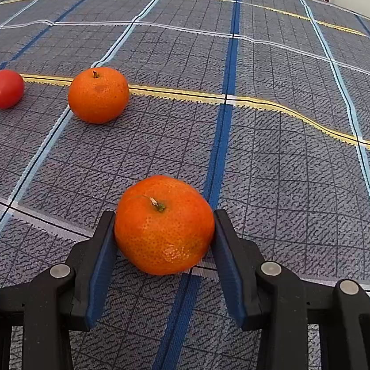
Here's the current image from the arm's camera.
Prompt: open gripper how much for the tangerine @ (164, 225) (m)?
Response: I'd say 0.038 meters.

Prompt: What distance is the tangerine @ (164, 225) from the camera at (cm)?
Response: The depth is 9.5 centimeters.

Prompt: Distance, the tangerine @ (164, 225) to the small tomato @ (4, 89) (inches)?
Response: Somewhere around 6.2 inches.

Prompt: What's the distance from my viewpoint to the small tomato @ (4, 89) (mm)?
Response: About 172 millimeters from the camera.

